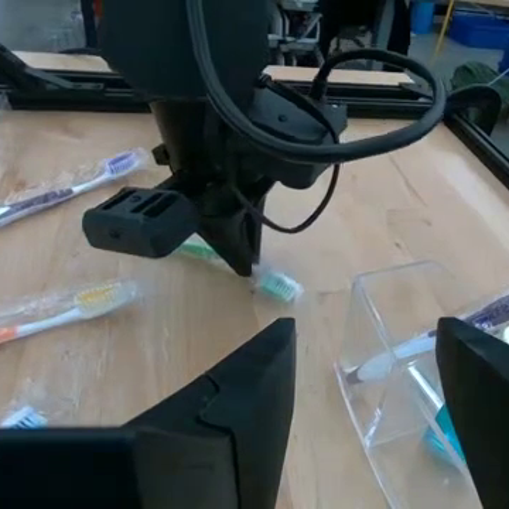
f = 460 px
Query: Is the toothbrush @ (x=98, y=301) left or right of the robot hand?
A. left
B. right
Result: A
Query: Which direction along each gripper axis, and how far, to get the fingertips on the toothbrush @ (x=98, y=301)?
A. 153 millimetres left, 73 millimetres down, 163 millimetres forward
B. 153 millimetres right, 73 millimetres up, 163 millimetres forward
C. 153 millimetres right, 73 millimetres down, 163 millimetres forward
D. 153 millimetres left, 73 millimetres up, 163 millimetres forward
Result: A
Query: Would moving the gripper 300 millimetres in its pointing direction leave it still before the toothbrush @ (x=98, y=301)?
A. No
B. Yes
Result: A
